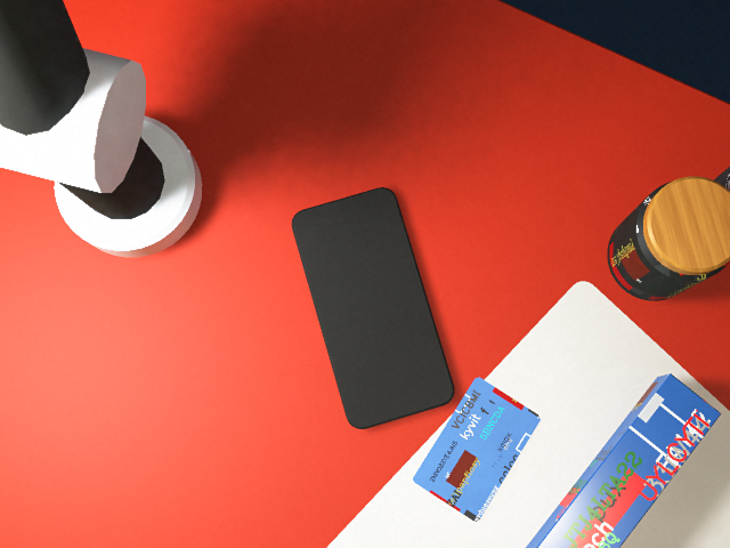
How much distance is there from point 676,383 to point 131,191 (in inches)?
14.89

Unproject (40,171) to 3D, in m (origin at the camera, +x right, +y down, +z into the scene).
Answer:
(-0.173, -0.054, 0.573)

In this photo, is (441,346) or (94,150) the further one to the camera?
(441,346)

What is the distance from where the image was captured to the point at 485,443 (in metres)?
0.737

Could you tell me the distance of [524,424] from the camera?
2.423 feet

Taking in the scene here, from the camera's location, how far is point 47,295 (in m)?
0.764

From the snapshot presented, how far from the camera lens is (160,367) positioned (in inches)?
29.67

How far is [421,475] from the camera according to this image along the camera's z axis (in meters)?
0.735

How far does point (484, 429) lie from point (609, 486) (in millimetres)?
95

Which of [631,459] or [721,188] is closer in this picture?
[721,188]

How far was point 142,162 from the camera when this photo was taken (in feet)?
2.220

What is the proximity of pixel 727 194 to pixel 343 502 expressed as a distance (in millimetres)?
326

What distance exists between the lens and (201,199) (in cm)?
76.8

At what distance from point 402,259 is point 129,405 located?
216 millimetres

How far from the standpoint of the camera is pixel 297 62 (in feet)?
2.579

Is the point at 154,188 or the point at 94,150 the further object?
the point at 154,188

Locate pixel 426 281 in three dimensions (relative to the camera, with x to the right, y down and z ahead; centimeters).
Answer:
(4.4, 0.5, 75.8)
